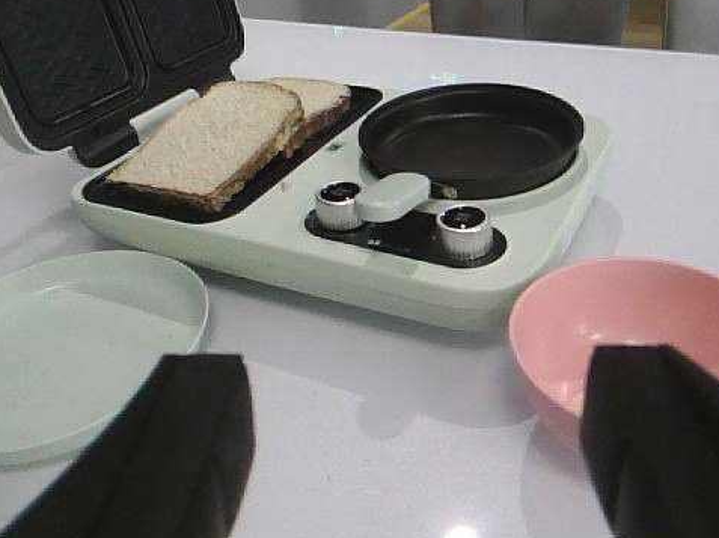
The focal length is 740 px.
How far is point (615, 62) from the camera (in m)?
0.854
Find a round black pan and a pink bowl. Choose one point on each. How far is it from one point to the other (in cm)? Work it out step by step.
Round black pan: pixel (486, 139), depth ≈ 57.5 cm
Pink bowl: pixel (617, 300), depth ≈ 41.5 cm
Difference across the image ≈ 11.7 cm
Depth difference = 57.5 − 41.5 = 16.0 cm
Straight-line distance = √(difference across the image² + depth difference²) = √(11.7² + 16.0²) = 19.8 cm
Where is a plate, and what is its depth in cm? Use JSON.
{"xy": [33, 360], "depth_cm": 46.4}
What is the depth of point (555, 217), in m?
0.463
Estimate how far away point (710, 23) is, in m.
1.203
